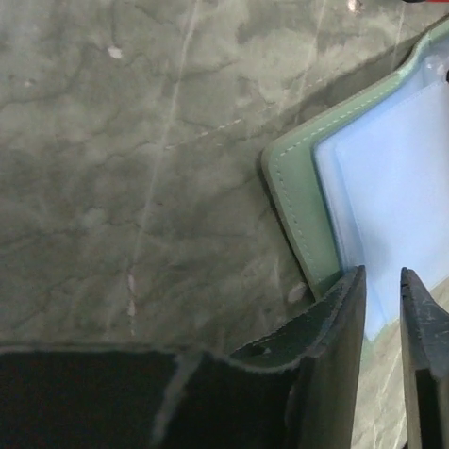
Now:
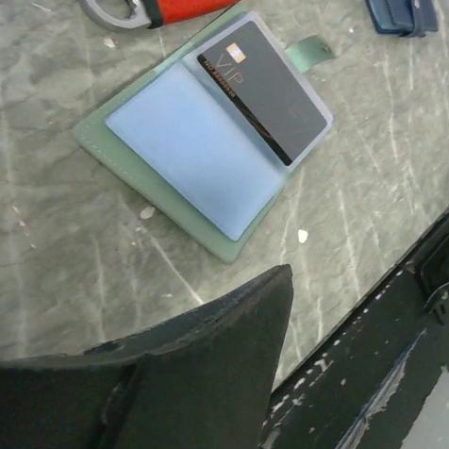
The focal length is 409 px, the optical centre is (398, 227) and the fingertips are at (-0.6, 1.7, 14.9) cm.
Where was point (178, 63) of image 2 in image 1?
[421, 71]
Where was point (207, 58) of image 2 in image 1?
out of view
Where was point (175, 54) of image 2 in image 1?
[417, 52]
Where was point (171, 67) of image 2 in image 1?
[414, 75]
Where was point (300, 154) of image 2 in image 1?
out of view
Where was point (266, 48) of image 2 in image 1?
out of view
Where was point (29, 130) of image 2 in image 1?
[203, 129]
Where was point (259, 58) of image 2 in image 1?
out of view
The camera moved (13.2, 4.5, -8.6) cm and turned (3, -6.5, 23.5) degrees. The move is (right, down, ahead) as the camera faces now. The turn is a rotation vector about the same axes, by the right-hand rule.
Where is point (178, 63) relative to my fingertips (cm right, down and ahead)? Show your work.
Match in image 1: (421, 71)
Lens distortion: small
Without the rotation = (421, 71) rotated by (-3, 6.5, -23.5) degrees = (407, 88)
Disparity in x = 407 - 178 = 229 px
Pixels from centre = 407 - 398 = 9 px
Depth = (focal length * move right - pixels from centre * move ahead) / disparity = (409 * 13.2 - 9 * (-8.6)) / 229 = (5398.8 - (-77.4)) / 229 = 5476.2 / 229 = 23.9 cm
Right of the camera ≈ -13.0 cm
Down from the camera ≈ -9.7 cm
Offset = (right, down, depth) - fingertips = (-13.0, -9.7, 23.9) - (-0.6, 1.7, 14.9) = (-12.4, -11.4, 9.0) cm
Between the fingers? no
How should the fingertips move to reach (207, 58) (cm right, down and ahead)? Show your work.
Match in image 1: out of view, so can't triangulate
Estimated depth ≈ 24.6 cm
Right of the camera = (x - centre x) * depth / focal length = (207 - 398) * 24.6 / 409 = -11.5 cm
Down from the camera = (y - centre y) * depth / focal length = (58 - 227) * 24.6 / 409 = -10.2 cm
Offset = (right, down, depth) - fingertips = (-11.5, -10.2, 24.6) - (-0.6, 1.7, 14.9) = (-10.9, -11.9, 9.7) cm
Between the fingers? no
